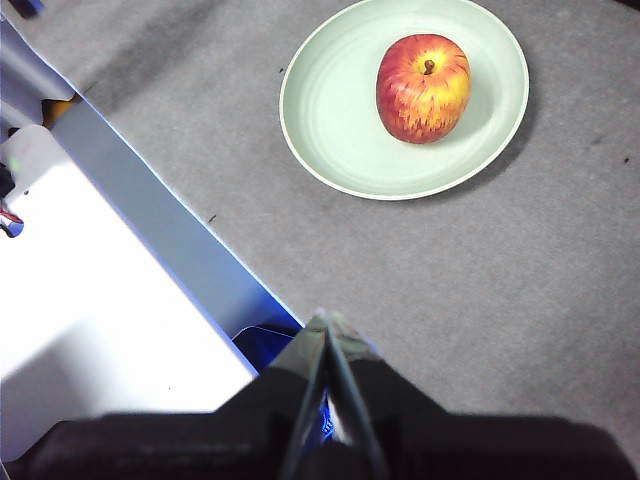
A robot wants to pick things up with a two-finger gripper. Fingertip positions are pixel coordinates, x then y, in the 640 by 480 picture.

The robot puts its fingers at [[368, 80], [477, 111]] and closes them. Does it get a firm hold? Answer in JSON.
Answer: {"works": true}

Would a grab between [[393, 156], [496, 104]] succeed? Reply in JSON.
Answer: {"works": false, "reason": "slips"}

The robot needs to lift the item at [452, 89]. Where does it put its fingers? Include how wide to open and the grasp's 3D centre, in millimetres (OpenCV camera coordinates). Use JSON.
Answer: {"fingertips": [[364, 97], [484, 88]], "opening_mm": 90, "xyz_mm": [73, -112, 347]}

